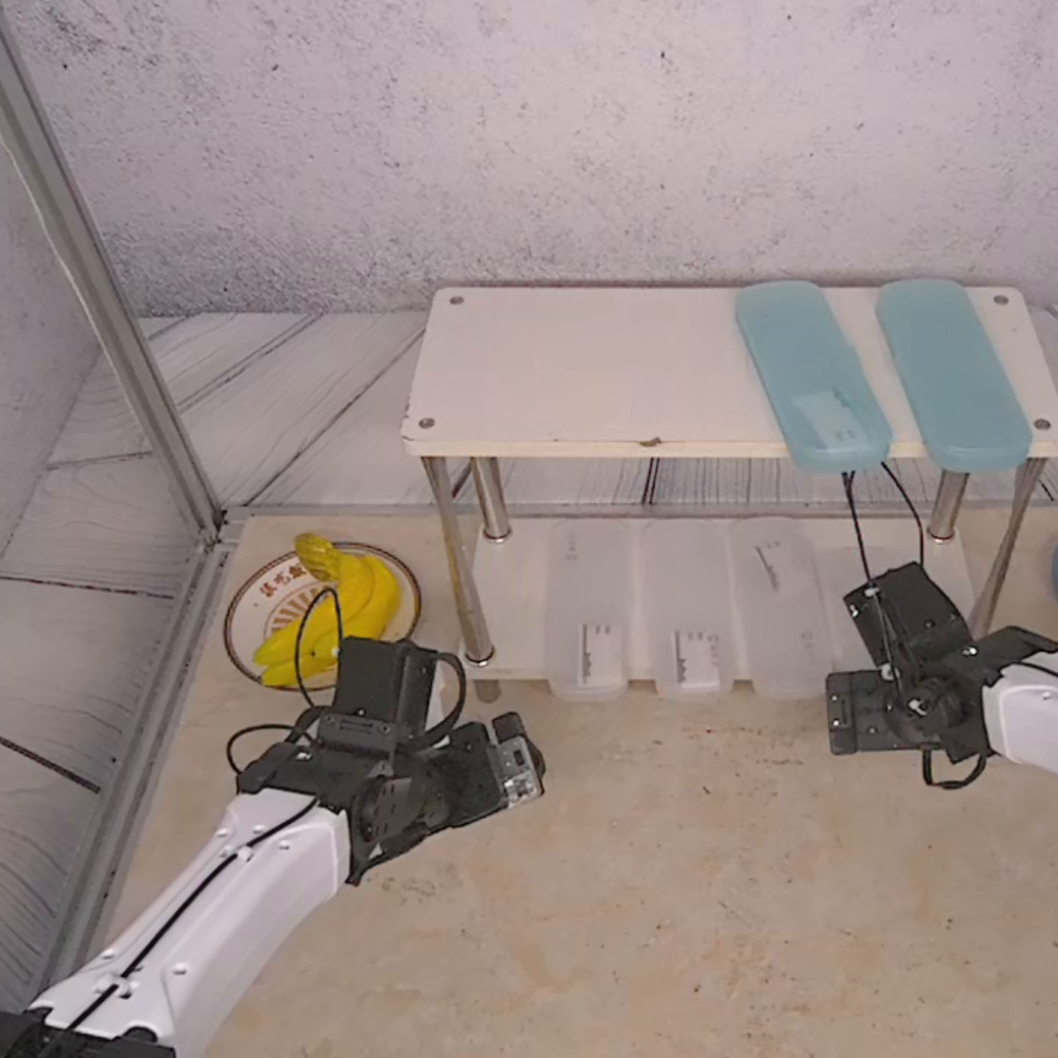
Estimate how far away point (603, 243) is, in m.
1.031
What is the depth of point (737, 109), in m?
0.936
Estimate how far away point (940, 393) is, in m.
0.821
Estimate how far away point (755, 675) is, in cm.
100.9
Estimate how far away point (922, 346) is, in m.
0.869
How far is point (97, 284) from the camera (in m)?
1.021
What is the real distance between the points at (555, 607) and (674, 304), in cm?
31.8
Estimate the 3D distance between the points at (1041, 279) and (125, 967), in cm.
95.7
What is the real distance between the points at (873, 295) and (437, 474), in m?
0.387
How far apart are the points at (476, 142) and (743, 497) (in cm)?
49.7
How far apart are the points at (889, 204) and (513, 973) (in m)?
0.752
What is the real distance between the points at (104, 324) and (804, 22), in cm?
70.2
